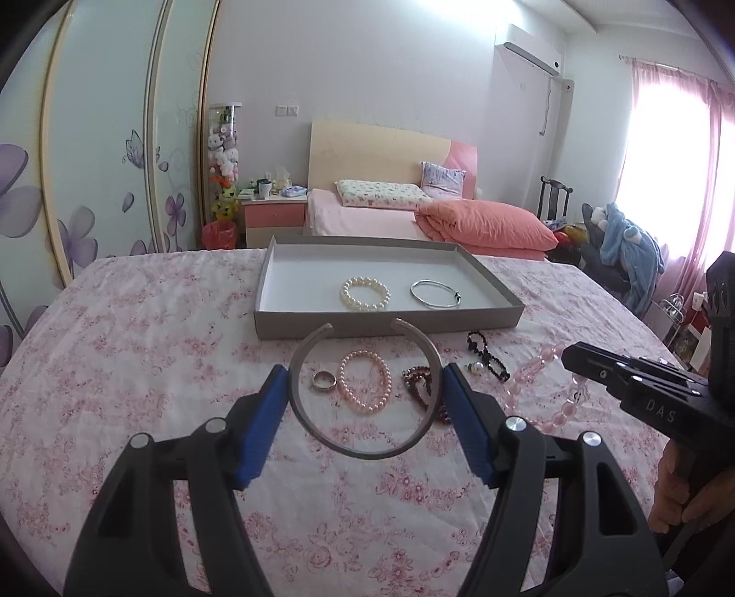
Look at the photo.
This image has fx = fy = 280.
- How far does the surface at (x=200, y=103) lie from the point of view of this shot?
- ~144.9 centimetres.
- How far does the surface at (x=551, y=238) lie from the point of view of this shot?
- ~130.1 centimetres.
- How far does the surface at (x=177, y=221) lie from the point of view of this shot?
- ~147.0 centimetres.
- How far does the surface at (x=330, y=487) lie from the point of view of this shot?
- ~16.0 centimetres.
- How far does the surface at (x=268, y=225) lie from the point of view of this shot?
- ~187.9 centimetres.
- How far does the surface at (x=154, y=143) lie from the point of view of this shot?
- ~96.8 centimetres.
